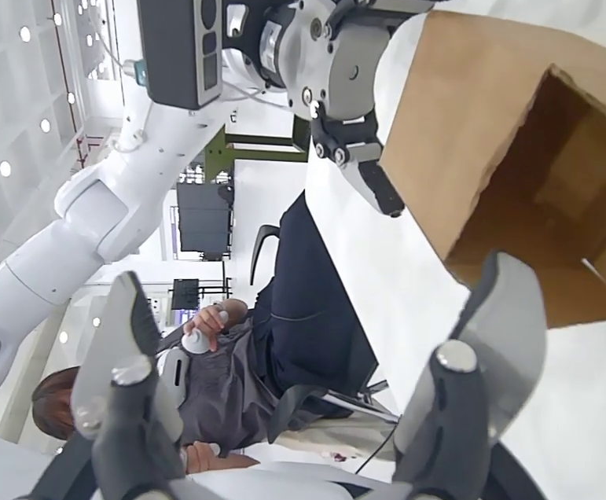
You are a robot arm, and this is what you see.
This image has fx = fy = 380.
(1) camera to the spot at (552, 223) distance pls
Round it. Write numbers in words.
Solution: Twenty centimetres.
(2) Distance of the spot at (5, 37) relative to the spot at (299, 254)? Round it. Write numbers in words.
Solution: Six hundred eighty-six centimetres.
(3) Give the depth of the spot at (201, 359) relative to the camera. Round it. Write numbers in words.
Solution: Ninety-five centimetres.
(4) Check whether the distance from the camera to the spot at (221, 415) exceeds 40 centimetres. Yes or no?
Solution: Yes.
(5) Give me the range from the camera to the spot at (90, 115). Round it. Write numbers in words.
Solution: Six hundred ninety-three centimetres.
